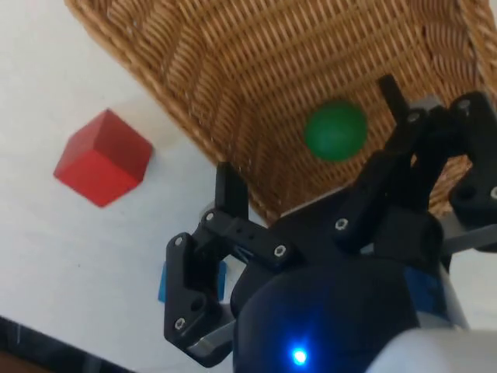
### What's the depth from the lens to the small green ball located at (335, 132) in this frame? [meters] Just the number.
0.311

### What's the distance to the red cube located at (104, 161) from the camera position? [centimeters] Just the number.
35.2

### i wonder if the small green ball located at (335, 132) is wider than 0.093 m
Nope.

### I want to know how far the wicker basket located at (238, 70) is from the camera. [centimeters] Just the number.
33.4

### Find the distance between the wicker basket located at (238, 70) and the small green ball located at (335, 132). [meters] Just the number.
0.083

